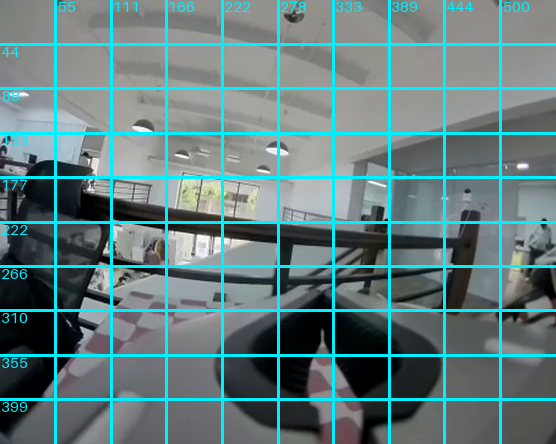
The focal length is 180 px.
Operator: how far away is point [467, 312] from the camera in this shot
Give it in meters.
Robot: About 1.68 m from the camera.
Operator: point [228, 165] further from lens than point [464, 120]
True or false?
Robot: True.
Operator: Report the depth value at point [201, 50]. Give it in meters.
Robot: Depth: 2.61 m.
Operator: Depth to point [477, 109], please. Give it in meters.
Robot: 0.88 m.
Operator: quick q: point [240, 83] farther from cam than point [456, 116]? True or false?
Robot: True.
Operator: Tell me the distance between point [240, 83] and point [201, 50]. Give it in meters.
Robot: 1.09 m or so.
